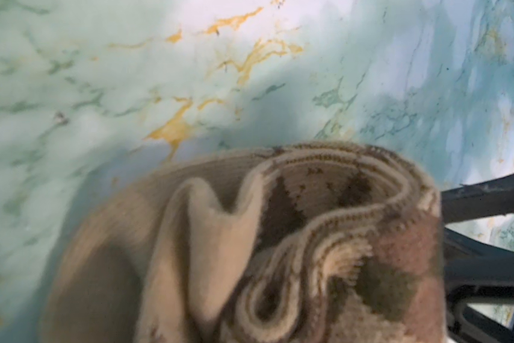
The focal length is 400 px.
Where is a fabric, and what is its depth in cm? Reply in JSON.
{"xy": [259, 261], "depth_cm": 7.9}
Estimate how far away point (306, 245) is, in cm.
7.9
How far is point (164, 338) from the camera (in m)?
0.068
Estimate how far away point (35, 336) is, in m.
0.068
